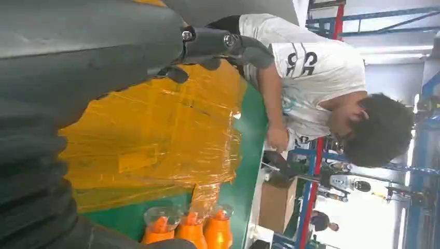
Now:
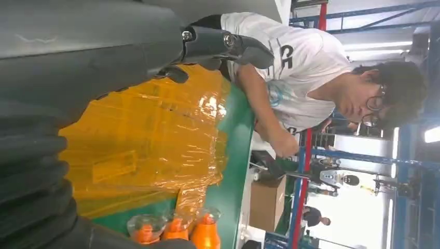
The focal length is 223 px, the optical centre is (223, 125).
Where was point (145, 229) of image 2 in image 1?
[160, 221]
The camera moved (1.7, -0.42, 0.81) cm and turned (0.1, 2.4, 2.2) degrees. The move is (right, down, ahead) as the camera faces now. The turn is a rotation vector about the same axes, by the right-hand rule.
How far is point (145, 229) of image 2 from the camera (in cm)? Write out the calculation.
Same point in image 1: (160, 221)
Lens distortion: small
Without the rotation = (160, 221) rotated by (-0.1, -2.4, -2.2) degrees = (154, 225)
Parallax in x = 154 - 145 = 9 px, too small to triangulate
Estimated depth: about 37.1 cm
